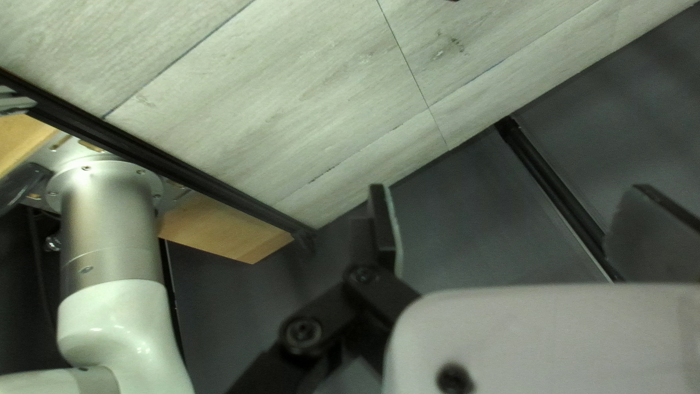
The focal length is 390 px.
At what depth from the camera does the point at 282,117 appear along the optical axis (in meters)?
0.51

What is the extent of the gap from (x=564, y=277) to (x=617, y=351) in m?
0.71

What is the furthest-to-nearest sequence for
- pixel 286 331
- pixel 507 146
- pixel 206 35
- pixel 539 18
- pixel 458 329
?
pixel 507 146 > pixel 539 18 > pixel 206 35 > pixel 286 331 > pixel 458 329

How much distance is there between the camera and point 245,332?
83.3 centimetres

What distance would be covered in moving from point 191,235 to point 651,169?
2.557 ft

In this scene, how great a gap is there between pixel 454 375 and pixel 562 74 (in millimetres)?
732

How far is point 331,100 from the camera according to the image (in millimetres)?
515

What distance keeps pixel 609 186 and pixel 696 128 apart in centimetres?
15.2

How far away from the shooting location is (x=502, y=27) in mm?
519

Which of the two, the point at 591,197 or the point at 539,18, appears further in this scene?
the point at 591,197

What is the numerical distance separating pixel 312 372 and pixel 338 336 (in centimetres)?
1.0

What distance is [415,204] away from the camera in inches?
32.30

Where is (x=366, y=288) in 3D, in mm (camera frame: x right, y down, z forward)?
(6, 24, 102)

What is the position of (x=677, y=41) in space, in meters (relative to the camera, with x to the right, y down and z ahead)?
(0.577, -0.265, 0.682)

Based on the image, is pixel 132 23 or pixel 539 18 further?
pixel 539 18

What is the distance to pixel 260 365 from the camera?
0.300 ft

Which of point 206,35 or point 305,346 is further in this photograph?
point 206,35

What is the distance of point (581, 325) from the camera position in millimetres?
75

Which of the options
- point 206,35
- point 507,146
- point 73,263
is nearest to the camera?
point 206,35

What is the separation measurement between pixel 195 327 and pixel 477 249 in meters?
0.62

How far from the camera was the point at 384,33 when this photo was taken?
1.499 feet

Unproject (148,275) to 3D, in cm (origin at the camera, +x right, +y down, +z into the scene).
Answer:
(-20.3, 8.5, 40.8)

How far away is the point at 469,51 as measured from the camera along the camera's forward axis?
534mm
